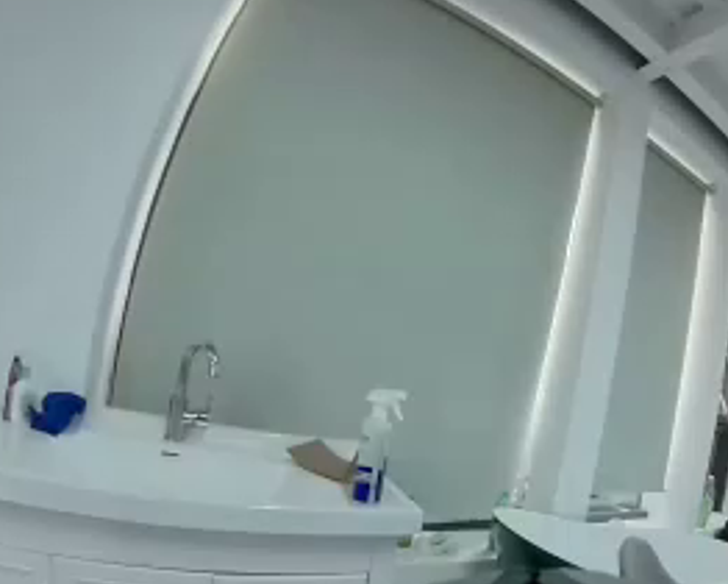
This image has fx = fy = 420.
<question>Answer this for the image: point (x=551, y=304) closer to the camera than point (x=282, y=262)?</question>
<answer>No</answer>
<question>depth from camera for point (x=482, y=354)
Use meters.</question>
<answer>Looking through the camera, point (x=482, y=354) is about 1.59 metres away.</answer>
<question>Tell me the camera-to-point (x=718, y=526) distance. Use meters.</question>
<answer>Point (x=718, y=526) has a depth from the camera of 1.59 metres.</answer>
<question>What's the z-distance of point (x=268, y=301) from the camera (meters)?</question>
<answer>The depth of point (x=268, y=301) is 1.40 metres.</answer>
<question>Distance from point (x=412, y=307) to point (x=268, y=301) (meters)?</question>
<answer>A string stretched from point (x=268, y=301) to point (x=412, y=307) would measure 0.49 metres.</answer>
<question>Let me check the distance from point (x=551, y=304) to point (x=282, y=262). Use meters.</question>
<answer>The estimated distance from point (x=282, y=262) to point (x=551, y=304) is 1.11 metres.</answer>
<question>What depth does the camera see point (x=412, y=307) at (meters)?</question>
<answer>Point (x=412, y=307) has a depth from the camera of 1.53 metres.</answer>
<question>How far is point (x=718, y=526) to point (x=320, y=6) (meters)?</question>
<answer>Point (x=718, y=526) and point (x=320, y=6) are 3.34 metres apart.</answer>
